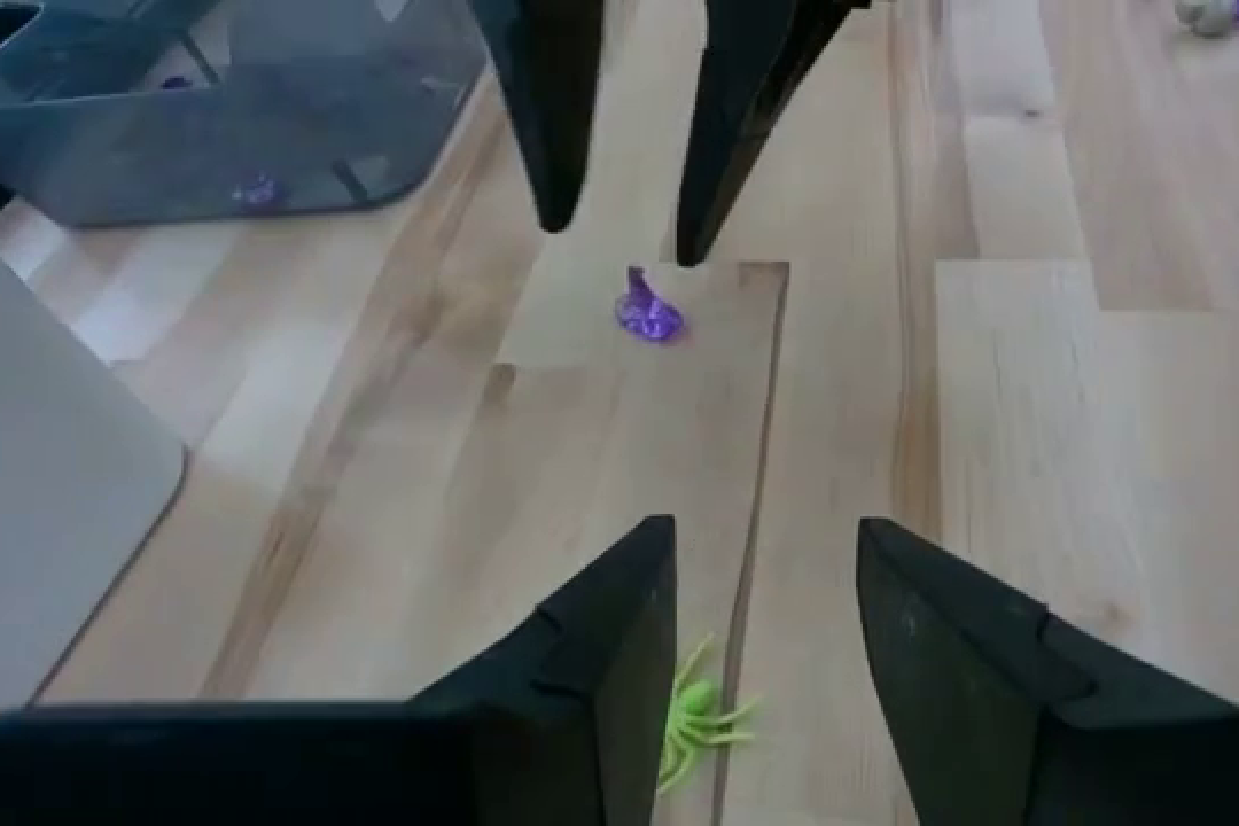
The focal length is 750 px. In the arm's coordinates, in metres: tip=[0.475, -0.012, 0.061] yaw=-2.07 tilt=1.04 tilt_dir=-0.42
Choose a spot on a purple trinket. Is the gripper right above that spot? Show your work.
Purple trinket: at (652, 320)
Going straight down, the gripper lands at: (791, 693)
Offset right in the image ≈ -0.033 m
Offset up in the image ≈ 0.112 m
Image right, in the arm's axes = (cos(yaw), sin(yaw)) = (cos(-2.07), sin(-2.07)) = (-0.479, -0.878)
Image up, in the arm's axes = (-sin(yaw), cos(yaw)) = (0.878, -0.479)
Move = offset right × image right + offset up × image up = -0.033 × (-0.479, -0.878) + 0.112 × (0.878, -0.479) = (0.114, -0.025) m
Goal = tip + move = (0.475, -0.012) + (0.114, -0.025) = (0.589, -0.037) m
Distance to move = √(0.114² + (-0.025)²) = 0.117 m
Lined up (within 0.02 m)? 0.117 ≥ 0.02, so no
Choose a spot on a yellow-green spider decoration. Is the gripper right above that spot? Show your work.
Yellow-green spider decoration: at (698, 726)
Going straight down, the gripper lands at: (791, 693)
Offset right in the image ≈ -0.020 m
Offset up in the image ≈ -0.005 m
Image right, in the arm's axes = (cos(yaw), sin(yaw)) = (cos(-2.07), sin(-2.07)) = (-0.479, -0.878)
Image up, in the arm's axes = (-sin(yaw), cos(yaw)) = (0.878, -0.479)
Move = offset right × image right + offset up × image up = -0.020 × (-0.479, -0.878) + (-0.005) × (0.878, -0.479) = (0.005, 0.020) m
Goal = tip + move = (0.475, -0.012) + (0.005, 0.020) = (0.480, 0.008) m
Distance to move = √(0.005² + 0.020²) = 0.021 m
Lined up (within 0.02 m)? 0.021 ≥ 0.02, so no
